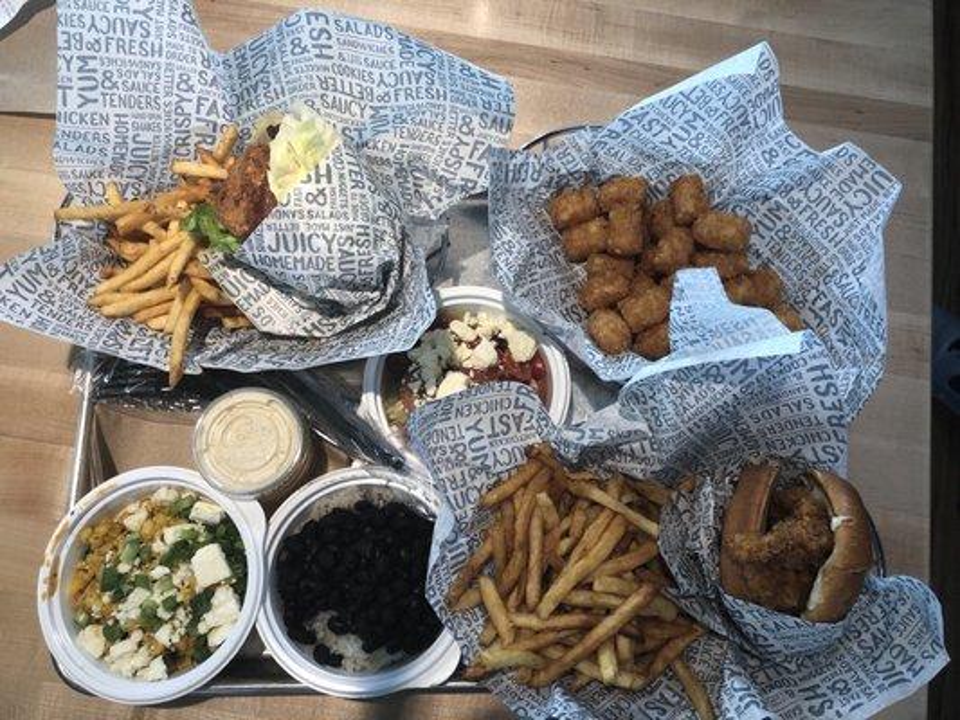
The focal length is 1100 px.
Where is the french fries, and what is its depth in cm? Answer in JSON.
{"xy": [577, 582], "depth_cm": 60.7}
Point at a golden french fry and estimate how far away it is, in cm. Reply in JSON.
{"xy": [595, 638], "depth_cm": 59.4}
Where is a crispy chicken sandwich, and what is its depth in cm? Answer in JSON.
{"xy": [796, 542], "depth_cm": 54.9}
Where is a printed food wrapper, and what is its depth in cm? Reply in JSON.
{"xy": [742, 180], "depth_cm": 67.9}
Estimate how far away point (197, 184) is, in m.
0.67
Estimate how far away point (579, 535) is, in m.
0.62
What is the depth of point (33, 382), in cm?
72.1
